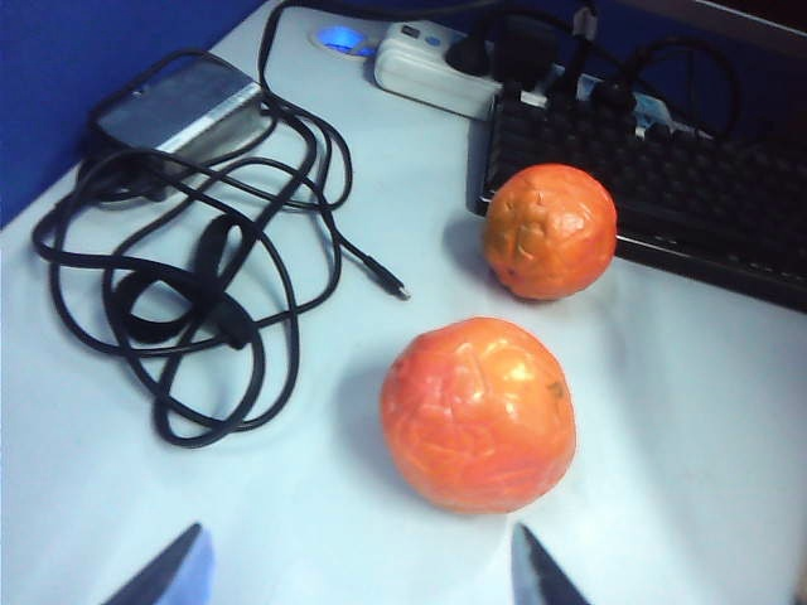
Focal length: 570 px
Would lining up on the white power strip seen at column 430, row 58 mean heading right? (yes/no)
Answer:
Yes
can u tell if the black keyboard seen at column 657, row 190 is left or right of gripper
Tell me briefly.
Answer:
The black keyboard seen at column 657, row 190? right.
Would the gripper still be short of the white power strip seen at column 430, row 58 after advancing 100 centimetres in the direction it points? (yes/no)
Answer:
No
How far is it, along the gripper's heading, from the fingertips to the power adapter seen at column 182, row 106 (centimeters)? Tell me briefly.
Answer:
Still 28.1 centimetres.
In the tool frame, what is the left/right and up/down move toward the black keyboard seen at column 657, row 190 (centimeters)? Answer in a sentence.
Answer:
It's 17.7 centimetres to the right and 4.7 centimetres down.
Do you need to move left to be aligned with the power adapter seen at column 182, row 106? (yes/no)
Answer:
Yes
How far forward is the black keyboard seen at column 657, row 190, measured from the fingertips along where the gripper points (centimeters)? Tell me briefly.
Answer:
Looks like 32.8 centimetres.
